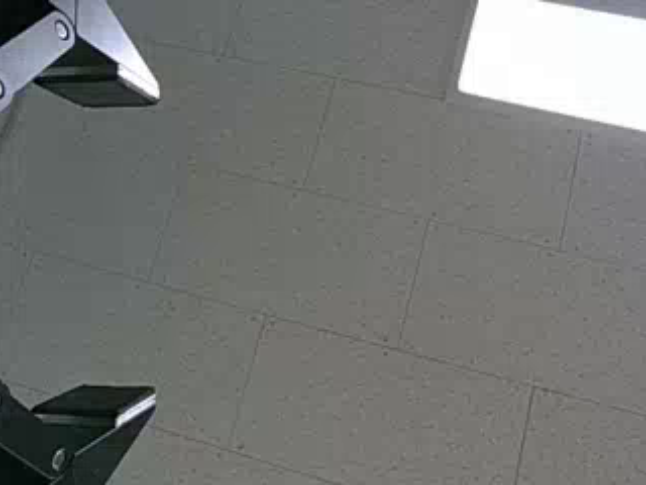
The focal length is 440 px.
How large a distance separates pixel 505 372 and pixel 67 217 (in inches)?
42.02

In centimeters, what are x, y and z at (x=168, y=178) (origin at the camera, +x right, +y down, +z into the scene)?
(-36.6, -15.2, 107.4)

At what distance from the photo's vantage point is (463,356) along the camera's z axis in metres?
0.90

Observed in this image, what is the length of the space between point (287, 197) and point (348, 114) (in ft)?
0.81

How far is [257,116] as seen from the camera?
107.4 cm

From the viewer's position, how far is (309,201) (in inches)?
39.86

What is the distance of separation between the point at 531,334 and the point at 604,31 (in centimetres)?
74.4

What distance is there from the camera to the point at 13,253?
109.5 cm

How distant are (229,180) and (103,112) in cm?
38.3

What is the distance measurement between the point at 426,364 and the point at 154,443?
60.7cm

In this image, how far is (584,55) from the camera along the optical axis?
3.223 feet

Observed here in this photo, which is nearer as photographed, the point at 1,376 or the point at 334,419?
the point at 334,419

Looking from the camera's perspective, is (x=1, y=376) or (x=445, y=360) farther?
(x=1, y=376)

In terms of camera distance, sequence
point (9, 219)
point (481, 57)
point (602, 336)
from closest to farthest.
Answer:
point (602, 336), point (481, 57), point (9, 219)

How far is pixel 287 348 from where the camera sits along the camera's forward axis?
954 mm

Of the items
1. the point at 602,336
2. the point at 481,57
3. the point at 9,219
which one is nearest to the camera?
the point at 602,336

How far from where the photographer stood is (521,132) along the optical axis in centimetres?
97.1

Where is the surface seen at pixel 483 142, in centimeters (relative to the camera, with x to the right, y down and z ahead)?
(37.0, -23.1, 98.0)

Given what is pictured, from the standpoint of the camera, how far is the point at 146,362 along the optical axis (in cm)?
99.3

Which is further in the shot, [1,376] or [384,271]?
[1,376]

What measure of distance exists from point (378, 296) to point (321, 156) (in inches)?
13.80

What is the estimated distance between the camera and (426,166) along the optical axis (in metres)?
0.99

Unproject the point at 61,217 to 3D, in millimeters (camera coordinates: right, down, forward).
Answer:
(-625, -60, 1096)
